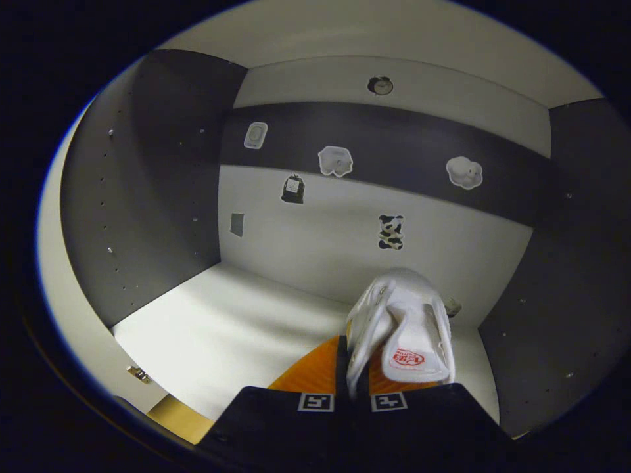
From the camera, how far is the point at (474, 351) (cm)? about 19.7 centimeters
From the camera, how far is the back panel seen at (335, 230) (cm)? about 28.0 centimeters
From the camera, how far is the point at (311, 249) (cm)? about 30.4 centimeters
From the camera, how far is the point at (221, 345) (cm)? about 20.7 centimeters
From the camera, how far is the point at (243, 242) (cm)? about 35.4 centimeters
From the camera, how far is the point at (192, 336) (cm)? about 20.7 centimeters
